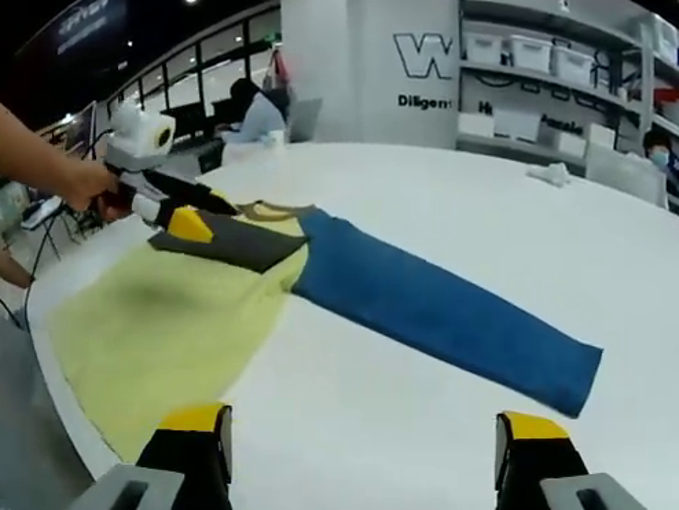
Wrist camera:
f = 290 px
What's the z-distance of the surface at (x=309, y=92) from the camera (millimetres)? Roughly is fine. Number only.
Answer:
2452
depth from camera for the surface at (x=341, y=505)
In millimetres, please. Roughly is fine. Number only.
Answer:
121
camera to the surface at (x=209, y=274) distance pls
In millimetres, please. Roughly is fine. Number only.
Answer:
343
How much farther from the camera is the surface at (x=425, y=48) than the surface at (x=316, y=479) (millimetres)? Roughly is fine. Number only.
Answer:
1915
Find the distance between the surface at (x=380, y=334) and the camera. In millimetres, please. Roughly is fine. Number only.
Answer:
241
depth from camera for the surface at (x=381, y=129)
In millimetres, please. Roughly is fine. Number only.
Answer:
2604
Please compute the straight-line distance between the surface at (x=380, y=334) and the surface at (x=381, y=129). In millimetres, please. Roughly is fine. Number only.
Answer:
2710
